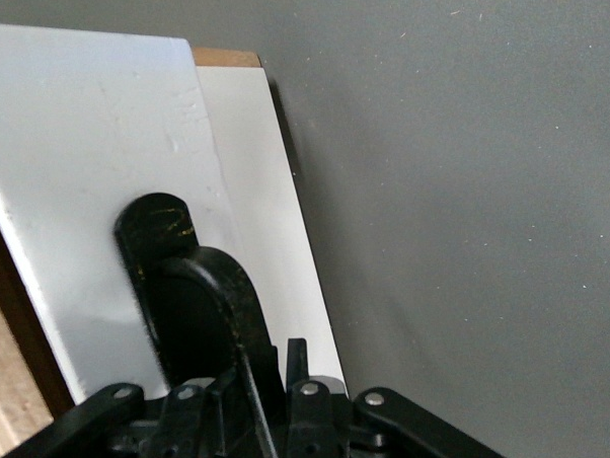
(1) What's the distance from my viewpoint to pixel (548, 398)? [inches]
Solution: 10.1in
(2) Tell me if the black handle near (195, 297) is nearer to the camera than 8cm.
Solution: no
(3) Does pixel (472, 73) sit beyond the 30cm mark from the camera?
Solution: no
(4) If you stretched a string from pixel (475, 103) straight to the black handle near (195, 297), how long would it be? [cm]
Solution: 18.4cm
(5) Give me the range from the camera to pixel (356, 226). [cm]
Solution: 28.0cm
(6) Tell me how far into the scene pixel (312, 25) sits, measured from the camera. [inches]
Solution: 9.8in
